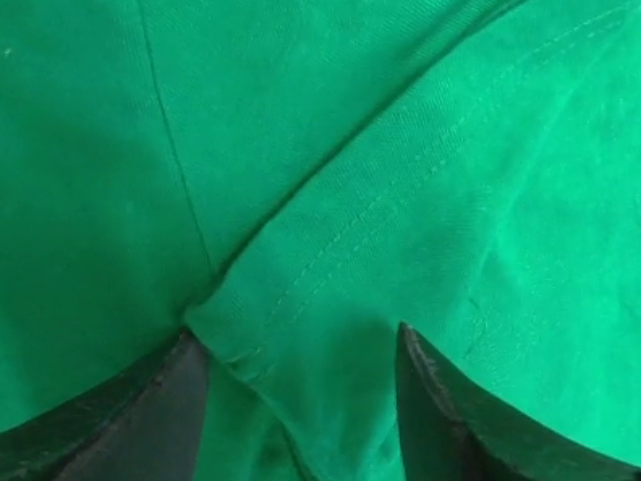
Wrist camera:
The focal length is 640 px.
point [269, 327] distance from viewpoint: 15 cm.
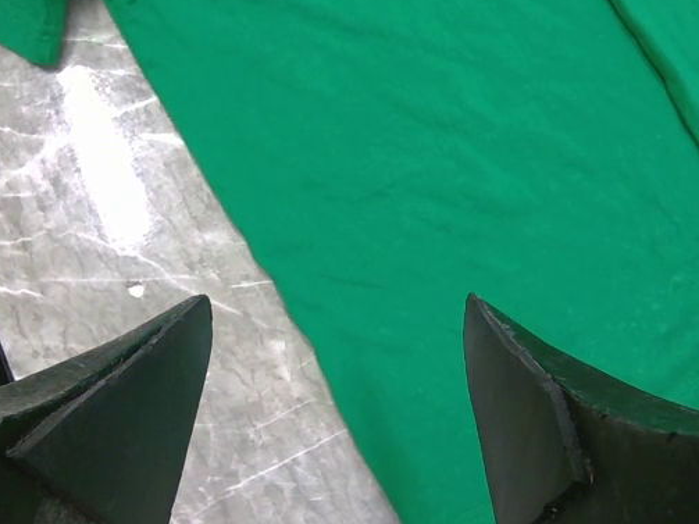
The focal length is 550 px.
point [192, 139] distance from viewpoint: 29 cm.
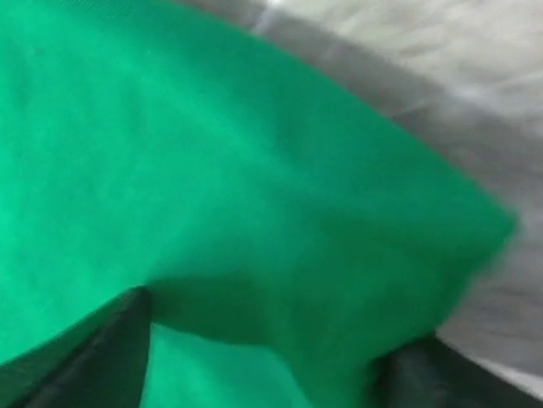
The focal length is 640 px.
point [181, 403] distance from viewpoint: 15 cm.
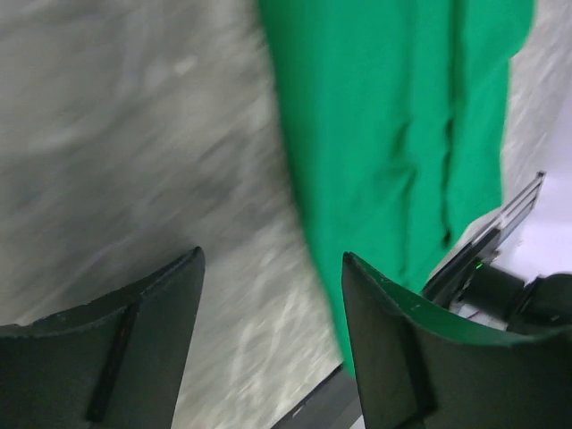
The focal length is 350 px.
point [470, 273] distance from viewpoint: 43 cm.
